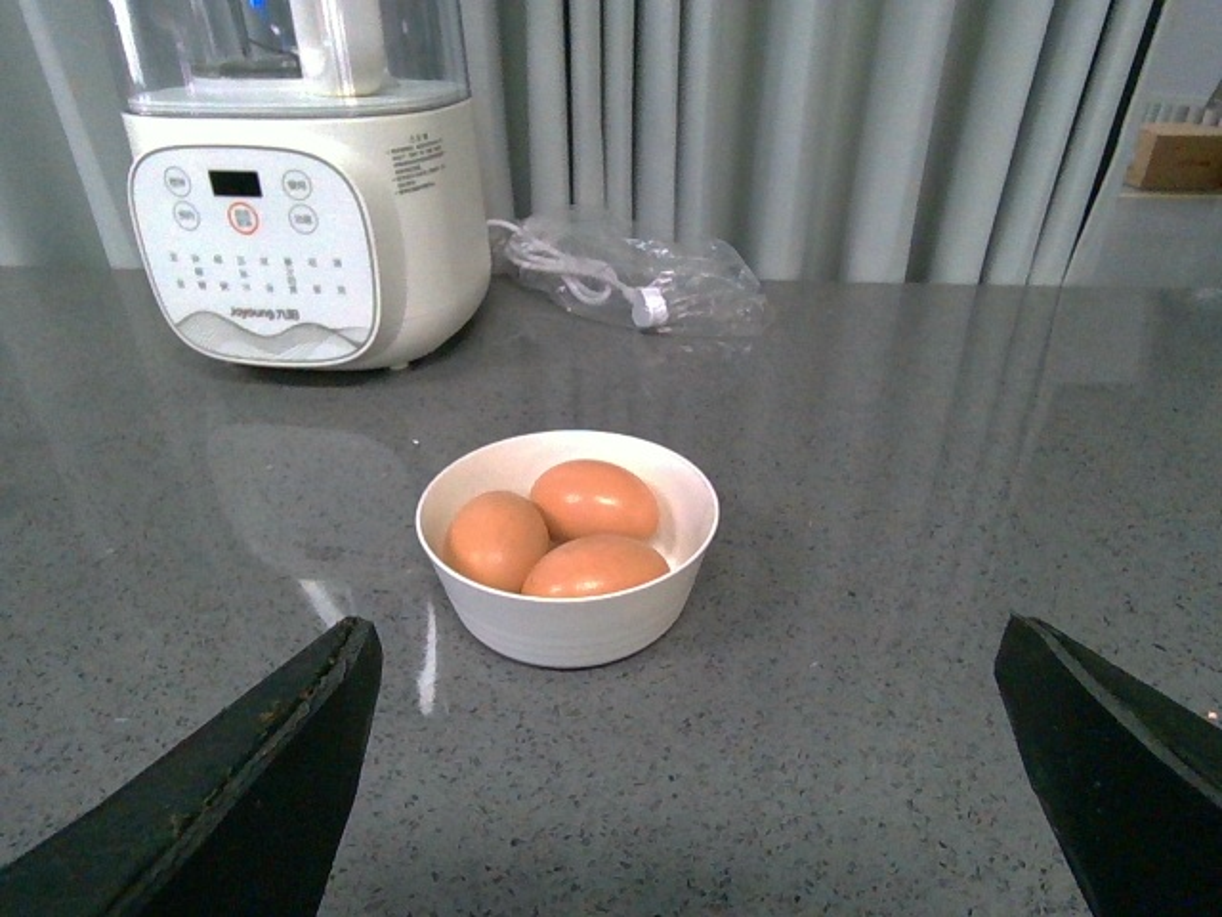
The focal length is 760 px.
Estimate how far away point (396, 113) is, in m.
0.44
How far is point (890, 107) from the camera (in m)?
0.64
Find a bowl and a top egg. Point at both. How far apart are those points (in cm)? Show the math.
Bowl: at (596, 629), depth ≈ 26.6 cm
Top egg: at (583, 497), depth ≈ 32.2 cm
Difference across the image ≈ 4.5 cm
Depth difference = 32.2 − 26.6 = 5.6 cm
Distance = √(difference across the image² + depth difference²) = √(4.5² + 5.6²) = 7.2 cm
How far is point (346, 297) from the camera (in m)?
0.46
